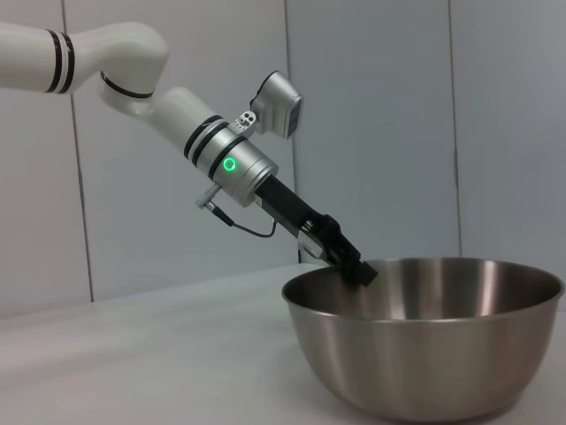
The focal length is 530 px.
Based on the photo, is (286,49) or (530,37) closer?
(530,37)

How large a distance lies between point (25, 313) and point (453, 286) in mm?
630

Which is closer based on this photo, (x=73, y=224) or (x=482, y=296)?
(x=482, y=296)

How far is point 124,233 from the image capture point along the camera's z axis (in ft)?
2.881

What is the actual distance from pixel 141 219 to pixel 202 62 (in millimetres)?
293

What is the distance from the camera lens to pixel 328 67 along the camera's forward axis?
3.099ft

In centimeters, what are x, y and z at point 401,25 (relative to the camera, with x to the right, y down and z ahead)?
(16.5, -27.8, 79.5)

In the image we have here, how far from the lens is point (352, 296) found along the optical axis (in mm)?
543

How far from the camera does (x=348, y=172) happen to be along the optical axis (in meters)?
0.936

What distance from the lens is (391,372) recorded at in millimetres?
372

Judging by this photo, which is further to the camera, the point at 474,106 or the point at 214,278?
the point at 214,278

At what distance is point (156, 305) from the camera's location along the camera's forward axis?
0.817 m

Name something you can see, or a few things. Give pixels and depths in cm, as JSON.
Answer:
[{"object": "bowl", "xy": [424, 340], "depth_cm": 35.6}]

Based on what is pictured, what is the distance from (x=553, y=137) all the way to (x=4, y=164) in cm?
73.2

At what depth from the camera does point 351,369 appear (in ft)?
1.281

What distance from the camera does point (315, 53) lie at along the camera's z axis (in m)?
0.972

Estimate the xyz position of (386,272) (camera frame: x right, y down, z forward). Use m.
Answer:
(0.101, 0.060, 0.554)

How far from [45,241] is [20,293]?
0.083 meters
